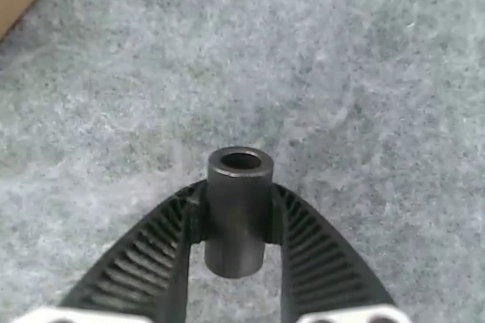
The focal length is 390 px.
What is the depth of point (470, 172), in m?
0.153
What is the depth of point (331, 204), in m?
0.149
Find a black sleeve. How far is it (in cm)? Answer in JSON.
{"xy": [239, 209], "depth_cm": 11.3}
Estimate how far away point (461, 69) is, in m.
0.153
